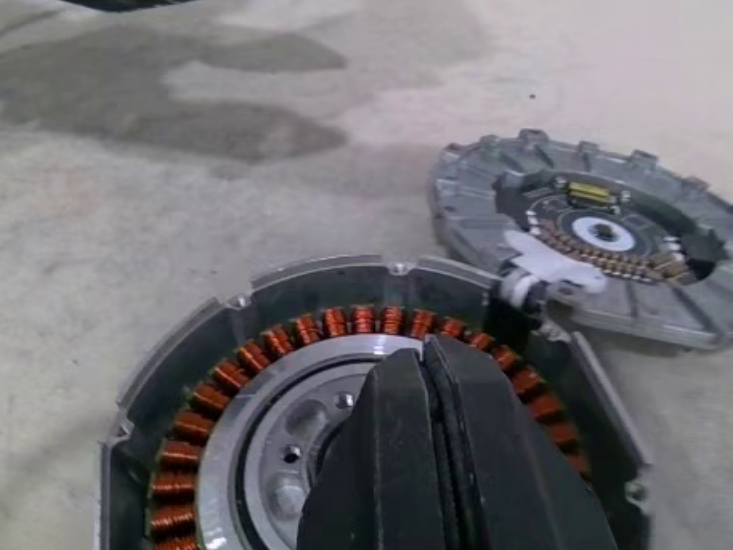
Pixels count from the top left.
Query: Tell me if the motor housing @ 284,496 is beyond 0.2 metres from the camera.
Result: No
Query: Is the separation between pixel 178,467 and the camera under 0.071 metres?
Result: No
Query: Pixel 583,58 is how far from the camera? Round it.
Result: 0.24 metres
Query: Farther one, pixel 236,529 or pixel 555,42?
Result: Pixel 555,42
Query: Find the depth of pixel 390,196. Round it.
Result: 0.19 metres
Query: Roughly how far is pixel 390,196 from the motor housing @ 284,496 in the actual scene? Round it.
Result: 0.11 metres
